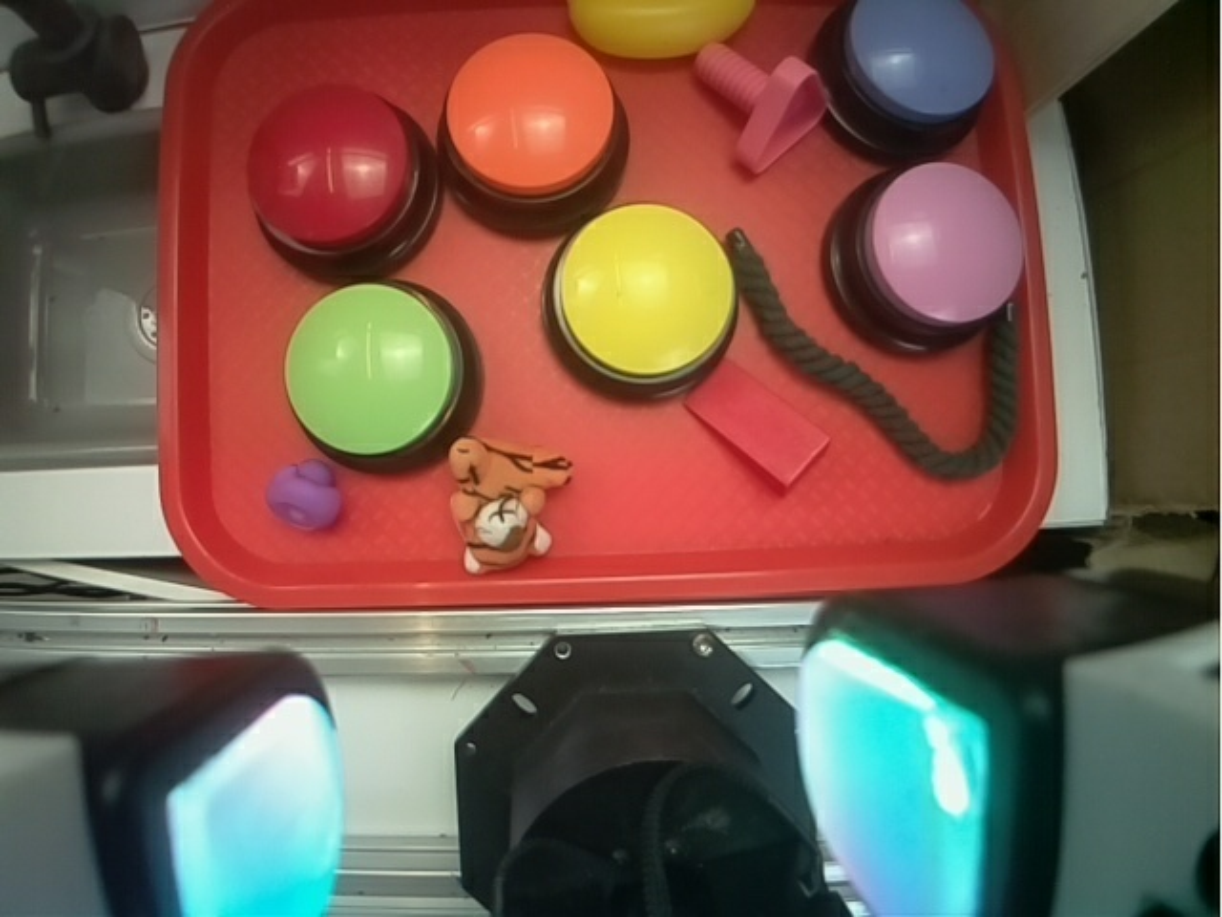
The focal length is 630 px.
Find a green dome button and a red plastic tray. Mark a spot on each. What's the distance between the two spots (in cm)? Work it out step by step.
Green dome button: pixel (373, 369), depth: about 25.1 cm
Red plastic tray: pixel (631, 562), depth: about 28.0 cm
Difference in the image plane: about 13.3 cm
Depth difference = 28.0 - 25.1 = 2.9 cm
Distance = sqrt(difference in the image plane^2 + depth difference^2) = sqrt(13.3^2 + 2.9^2) = 13.6 cm
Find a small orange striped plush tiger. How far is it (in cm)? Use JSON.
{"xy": [501, 501], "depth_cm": 25.7}
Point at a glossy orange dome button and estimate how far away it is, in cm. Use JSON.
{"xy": [531, 119], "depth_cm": 26.1}
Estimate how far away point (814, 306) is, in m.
0.292
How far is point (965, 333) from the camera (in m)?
0.275
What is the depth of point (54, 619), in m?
0.279
